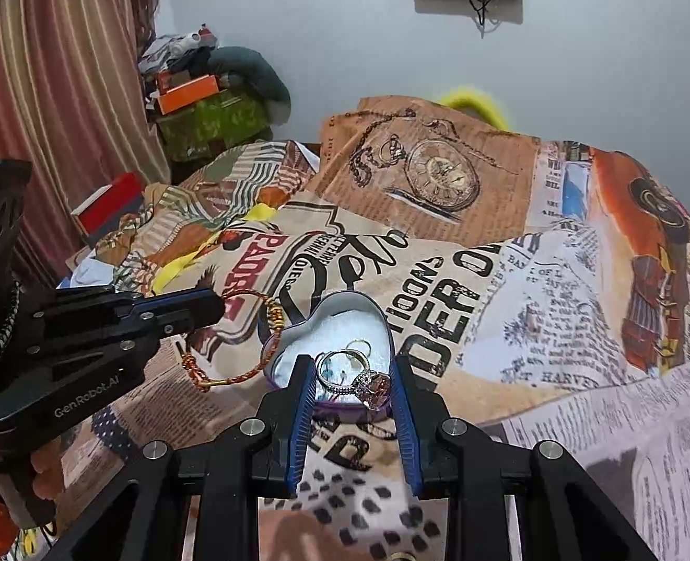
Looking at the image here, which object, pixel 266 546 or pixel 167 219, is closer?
pixel 266 546

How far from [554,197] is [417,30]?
981mm

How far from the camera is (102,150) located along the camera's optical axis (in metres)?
1.23

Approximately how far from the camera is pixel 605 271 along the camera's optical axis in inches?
11.20

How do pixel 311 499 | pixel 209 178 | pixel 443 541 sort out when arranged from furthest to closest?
pixel 209 178 > pixel 311 499 > pixel 443 541

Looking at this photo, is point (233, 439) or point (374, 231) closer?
point (233, 439)

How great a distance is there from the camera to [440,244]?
1.326ft

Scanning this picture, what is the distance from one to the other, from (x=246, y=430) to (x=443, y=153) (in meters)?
0.53

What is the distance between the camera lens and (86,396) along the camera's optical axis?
8.4cm

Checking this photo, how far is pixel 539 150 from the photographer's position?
0.56 m

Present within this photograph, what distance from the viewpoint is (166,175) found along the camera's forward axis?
154.0 cm

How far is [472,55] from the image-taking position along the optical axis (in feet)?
3.13

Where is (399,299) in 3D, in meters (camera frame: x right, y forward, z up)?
(0.049, 0.288, -0.017)

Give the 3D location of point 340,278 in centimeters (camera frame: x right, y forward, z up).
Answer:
(-0.5, 31.8, 0.2)

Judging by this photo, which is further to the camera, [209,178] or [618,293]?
[209,178]

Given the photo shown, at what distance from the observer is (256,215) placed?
0.54 m

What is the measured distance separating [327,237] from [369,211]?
131mm

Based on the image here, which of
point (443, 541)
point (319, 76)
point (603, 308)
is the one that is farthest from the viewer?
point (319, 76)

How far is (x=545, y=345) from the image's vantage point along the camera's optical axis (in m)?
0.22

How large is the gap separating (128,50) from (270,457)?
197.9 cm

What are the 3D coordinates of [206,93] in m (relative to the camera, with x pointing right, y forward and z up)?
(-0.623, 1.174, 0.841)

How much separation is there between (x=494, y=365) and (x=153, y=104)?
1.76 meters

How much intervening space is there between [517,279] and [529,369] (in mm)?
108
